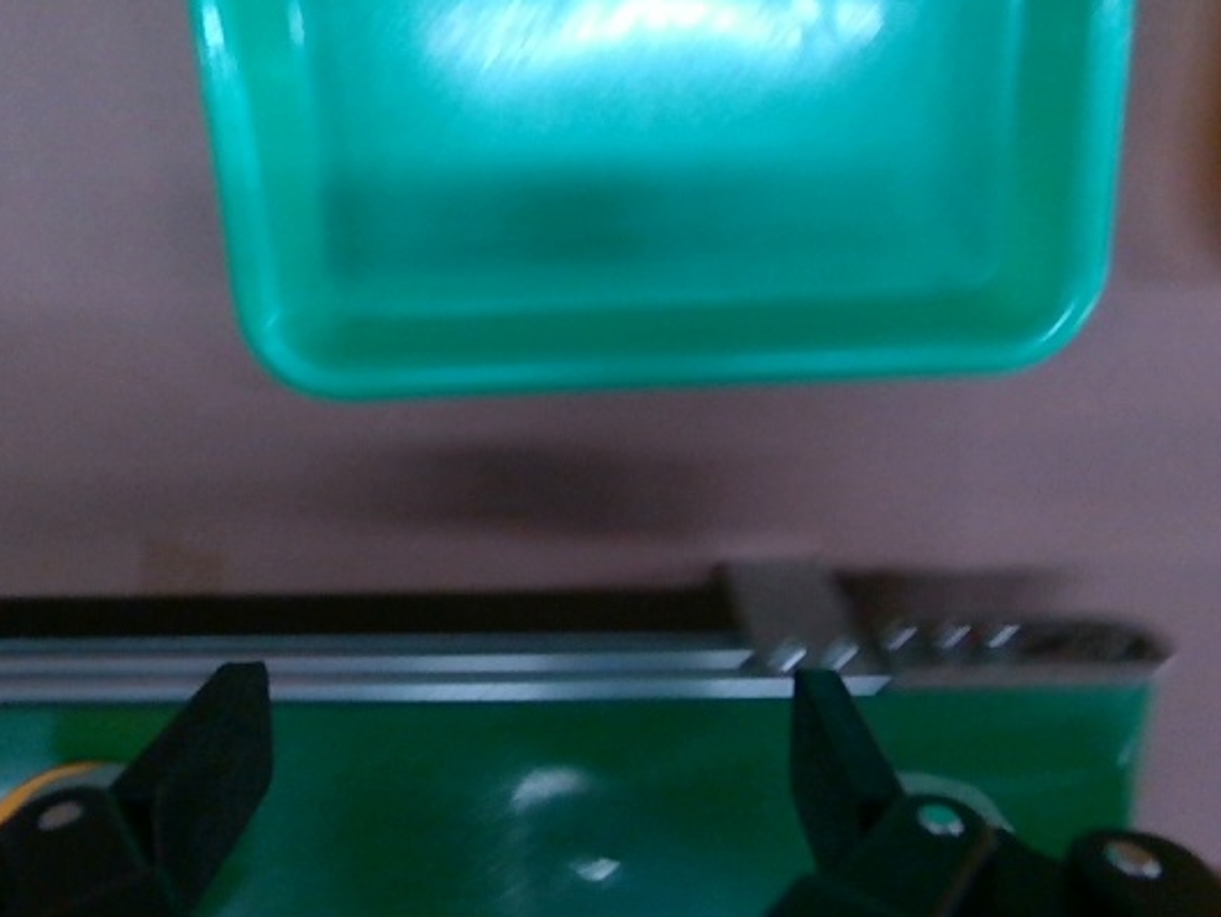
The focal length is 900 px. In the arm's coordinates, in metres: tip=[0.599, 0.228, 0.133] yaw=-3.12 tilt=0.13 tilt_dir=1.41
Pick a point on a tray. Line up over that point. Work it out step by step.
Tray: at (655, 97)
Where the gripper would land: (570, 447)
Gap right in the image ≈ 0.027 m
Gap up in the image ≈ 0.110 m
Image right, in the arm's axes = (cos(yaw), sin(yaw)) = (cos(-3.12), sin(-3.12)) = (-1.000, -0.022)
Image up, in the arm's axes = (-sin(yaw), cos(yaw)) = (0.022, -1.000)
Move = gap right * image right + gap up * image up = 0.027 * (-1.000, -0.022) + 0.110 * (0.022, -1.000) = (-0.025, -0.111) m
Target = tip + move = (0.599, 0.228) + (-0.025, -0.111) = (0.574, 0.117) m
Distance to move = sqrt((-0.025)^2 + (-0.111)^2) = 0.114 m
Lined up already (within 0.02 m)? 0.114 >= 0.02, so no
